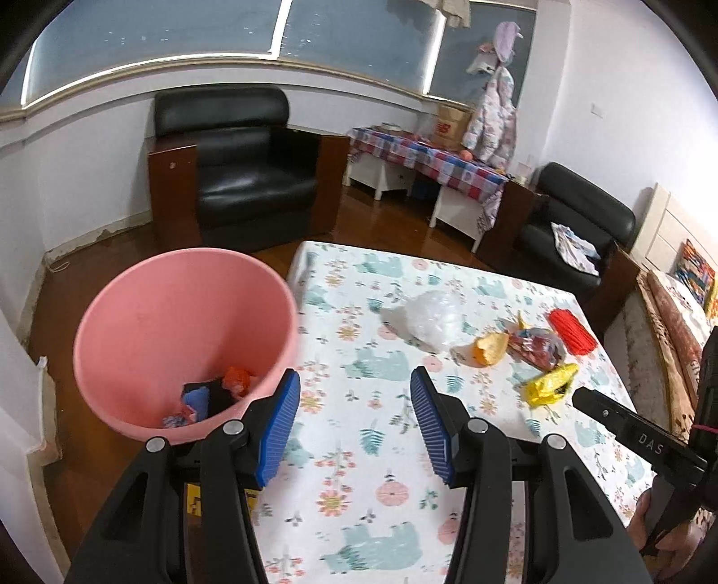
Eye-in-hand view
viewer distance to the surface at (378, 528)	14.5 centimeters.
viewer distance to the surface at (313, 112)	160.4 centimeters.
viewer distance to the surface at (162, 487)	4.7 centimeters.
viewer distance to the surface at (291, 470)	16.2 centimeters.
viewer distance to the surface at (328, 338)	27.1 centimeters.
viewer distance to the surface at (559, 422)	23.1 centimeters.
